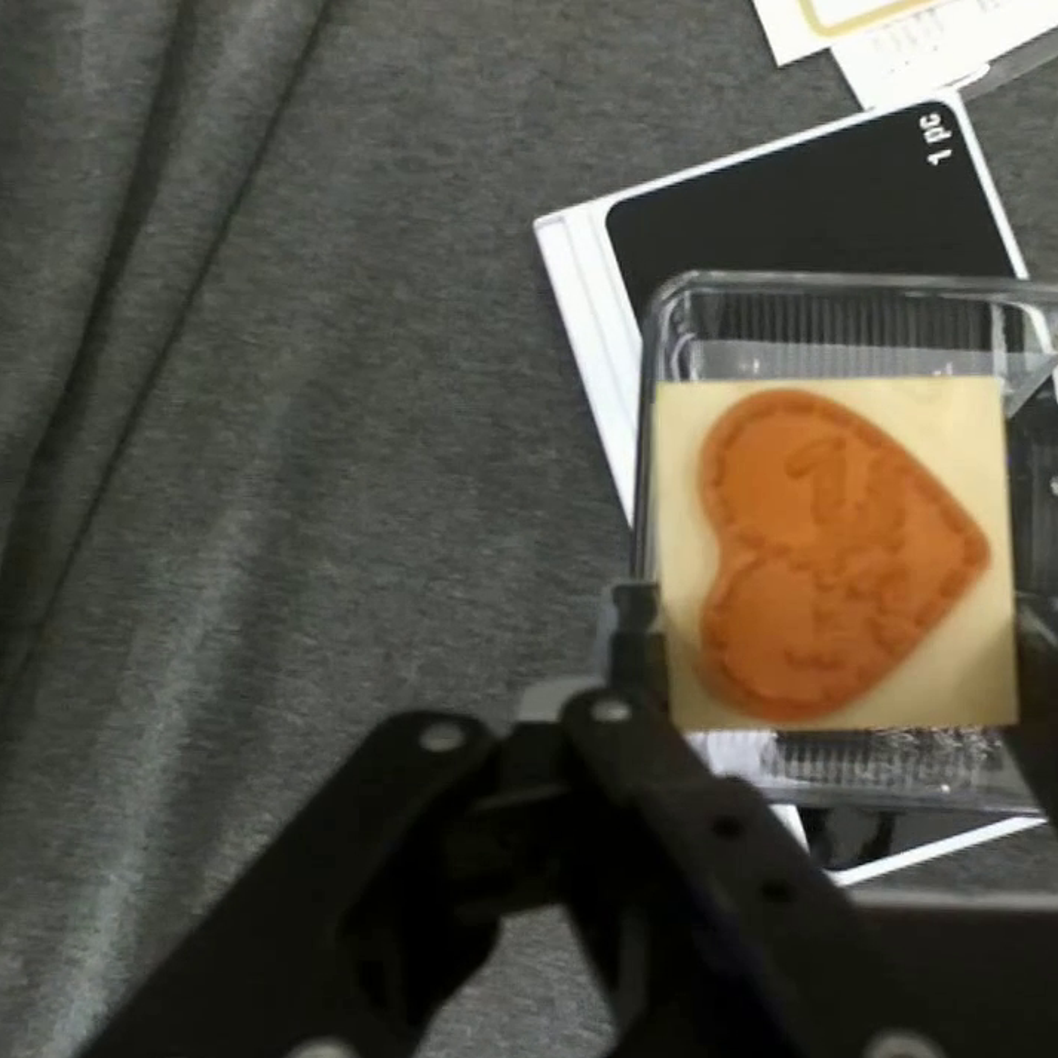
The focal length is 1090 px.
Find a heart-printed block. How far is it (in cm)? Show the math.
Position in the image: (852, 543)
Edge pixels: (700, 664), (897, 444)
Size in the image = sqrt((897 - 700)^2 + (664 - 444)^2) = 295 px
True size: about 4.4 cm
Distance from the camera = focal length * true size / size in the image = 1090 * 4.4 / 295 = 16.3 cm
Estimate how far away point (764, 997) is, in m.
0.074
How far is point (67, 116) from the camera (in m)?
0.302
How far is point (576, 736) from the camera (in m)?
0.121
